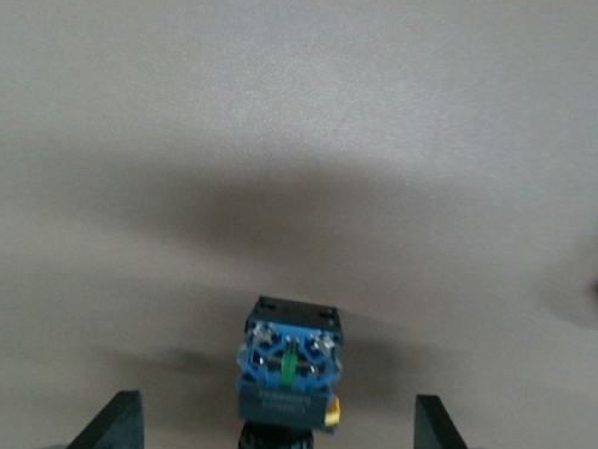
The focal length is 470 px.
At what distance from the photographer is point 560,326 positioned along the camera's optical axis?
183mm

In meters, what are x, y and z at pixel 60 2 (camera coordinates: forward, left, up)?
(0.173, 0.087, 0.081)

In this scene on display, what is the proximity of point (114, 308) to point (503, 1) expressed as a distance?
189mm

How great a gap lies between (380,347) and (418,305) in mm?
23

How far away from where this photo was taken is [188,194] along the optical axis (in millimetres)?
181

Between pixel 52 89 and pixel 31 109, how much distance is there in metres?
0.01

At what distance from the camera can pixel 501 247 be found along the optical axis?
179mm

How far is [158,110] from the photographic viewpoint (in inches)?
6.97

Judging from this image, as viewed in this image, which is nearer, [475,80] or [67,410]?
[475,80]

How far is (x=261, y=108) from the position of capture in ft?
0.58

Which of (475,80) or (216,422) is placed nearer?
(475,80)

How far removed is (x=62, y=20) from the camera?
0.570 ft

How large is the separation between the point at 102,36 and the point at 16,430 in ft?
0.55

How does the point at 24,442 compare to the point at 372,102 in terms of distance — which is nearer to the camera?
the point at 372,102

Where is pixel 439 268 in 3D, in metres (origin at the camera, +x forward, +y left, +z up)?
(0.182, -0.056, -0.018)

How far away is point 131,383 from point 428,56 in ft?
0.58

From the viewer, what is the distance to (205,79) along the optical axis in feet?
0.57

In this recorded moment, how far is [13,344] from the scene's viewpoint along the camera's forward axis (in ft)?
0.63

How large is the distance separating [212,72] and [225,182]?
0.134 feet

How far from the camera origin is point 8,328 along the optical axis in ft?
0.63

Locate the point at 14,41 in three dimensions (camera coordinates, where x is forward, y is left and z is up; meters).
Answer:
(0.175, 0.105, 0.068)
